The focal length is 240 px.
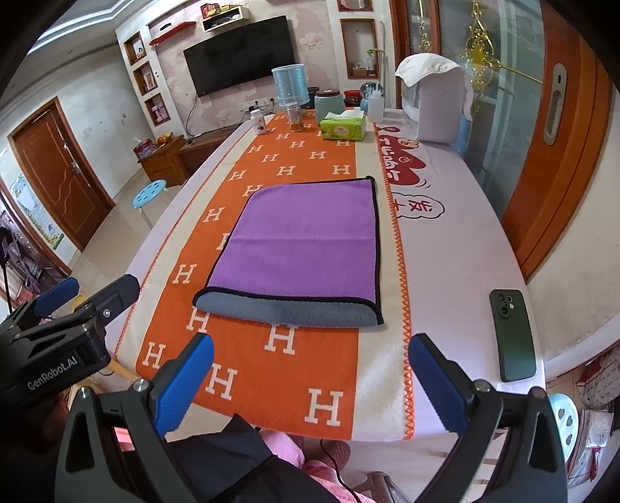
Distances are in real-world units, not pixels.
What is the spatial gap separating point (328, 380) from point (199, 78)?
276.3cm

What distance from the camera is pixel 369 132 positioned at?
0.706 metres

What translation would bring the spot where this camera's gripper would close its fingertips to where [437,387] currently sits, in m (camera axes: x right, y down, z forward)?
(0.052, 0.015, -0.049)

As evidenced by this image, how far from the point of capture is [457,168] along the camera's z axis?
1.740 ft

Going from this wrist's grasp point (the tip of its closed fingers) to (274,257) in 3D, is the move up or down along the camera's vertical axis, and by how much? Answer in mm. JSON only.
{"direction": "up", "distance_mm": 53}

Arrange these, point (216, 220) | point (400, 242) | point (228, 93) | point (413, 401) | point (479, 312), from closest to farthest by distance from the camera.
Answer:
point (413, 401) → point (479, 312) → point (400, 242) → point (216, 220) → point (228, 93)

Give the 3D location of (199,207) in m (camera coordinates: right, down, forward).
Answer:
(-0.297, -0.156, 0.566)

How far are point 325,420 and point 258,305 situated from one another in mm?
190

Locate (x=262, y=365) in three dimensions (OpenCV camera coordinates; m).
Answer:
(-0.068, 0.137, 0.304)

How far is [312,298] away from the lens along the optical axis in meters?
0.337

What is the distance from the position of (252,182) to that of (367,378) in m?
0.541

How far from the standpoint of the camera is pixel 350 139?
0.670 meters

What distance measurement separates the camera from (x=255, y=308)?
34.4cm

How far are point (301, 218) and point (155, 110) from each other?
9.585 feet

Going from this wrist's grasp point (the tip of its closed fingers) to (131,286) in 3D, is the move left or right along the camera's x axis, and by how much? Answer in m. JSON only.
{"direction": "left", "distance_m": 0.117}

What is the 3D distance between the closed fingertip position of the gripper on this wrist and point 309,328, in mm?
207

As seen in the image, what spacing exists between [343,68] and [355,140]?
161.2cm

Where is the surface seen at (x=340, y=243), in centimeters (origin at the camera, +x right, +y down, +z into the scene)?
(5.2, -4.0, 41.1)

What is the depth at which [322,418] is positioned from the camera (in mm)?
250

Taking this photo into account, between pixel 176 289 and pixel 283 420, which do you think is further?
pixel 176 289

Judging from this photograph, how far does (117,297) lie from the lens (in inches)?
4.13

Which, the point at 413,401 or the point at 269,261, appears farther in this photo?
the point at 269,261

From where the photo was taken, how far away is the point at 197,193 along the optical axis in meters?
0.616

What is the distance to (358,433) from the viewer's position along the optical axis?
232 millimetres

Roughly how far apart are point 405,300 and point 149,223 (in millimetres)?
1855

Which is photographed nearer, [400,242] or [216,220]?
[400,242]

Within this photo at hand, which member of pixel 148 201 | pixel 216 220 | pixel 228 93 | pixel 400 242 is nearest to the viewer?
pixel 400 242
